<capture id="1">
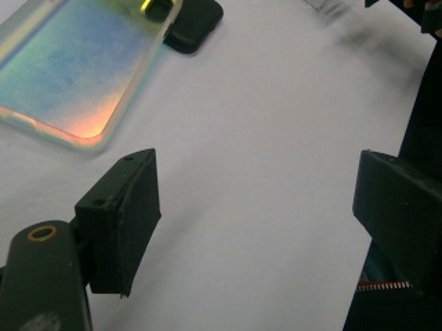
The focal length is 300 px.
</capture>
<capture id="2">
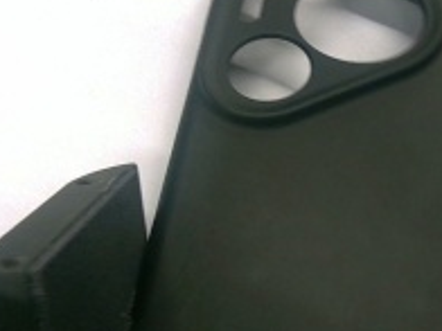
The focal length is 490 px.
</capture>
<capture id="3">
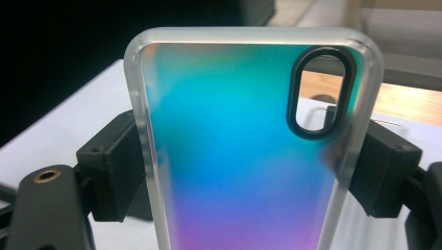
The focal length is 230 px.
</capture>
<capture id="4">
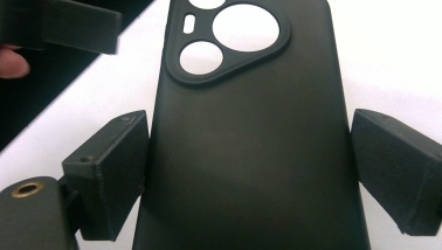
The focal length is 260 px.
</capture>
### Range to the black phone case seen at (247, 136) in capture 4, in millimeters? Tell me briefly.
86 millimeters from the camera.

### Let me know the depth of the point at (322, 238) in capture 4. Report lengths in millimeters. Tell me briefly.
Depth: 73 millimeters.

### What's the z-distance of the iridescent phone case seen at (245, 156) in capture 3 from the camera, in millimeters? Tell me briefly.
The depth is 80 millimeters.

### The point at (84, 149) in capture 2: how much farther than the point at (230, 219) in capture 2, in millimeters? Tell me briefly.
The point at (84, 149) in capture 2 sits 32 millimeters further back.

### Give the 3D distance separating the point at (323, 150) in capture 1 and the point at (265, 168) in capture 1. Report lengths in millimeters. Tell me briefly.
The distance is about 62 millimeters.

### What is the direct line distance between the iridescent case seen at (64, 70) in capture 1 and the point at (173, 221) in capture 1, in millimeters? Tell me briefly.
roughly 108 millimeters

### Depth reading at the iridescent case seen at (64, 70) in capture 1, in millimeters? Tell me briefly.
Close to 173 millimeters.

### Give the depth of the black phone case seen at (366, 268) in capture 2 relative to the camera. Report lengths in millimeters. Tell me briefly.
Maybe 76 millimeters.

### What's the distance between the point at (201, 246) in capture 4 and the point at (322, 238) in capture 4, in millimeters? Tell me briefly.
Just about 36 millimeters.

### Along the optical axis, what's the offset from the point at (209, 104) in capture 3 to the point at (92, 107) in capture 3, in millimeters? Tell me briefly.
450 millimeters, approximately.

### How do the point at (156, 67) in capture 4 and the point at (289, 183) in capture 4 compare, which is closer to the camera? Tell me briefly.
The closer one is the point at (289, 183) in capture 4.

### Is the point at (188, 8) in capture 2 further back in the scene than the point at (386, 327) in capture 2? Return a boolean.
True

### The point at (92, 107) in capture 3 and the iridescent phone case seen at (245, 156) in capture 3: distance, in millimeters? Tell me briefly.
Best guess: 541 millimeters.

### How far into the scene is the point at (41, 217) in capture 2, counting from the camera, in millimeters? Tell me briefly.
It's roughly 72 millimeters from the lens.

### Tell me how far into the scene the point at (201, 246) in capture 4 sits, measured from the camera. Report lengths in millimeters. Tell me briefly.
It's 73 millimeters away.

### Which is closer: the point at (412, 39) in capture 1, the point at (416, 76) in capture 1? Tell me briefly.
The point at (416, 76) in capture 1 is closest.

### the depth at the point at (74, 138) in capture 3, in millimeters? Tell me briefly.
I'd say 463 millimeters.

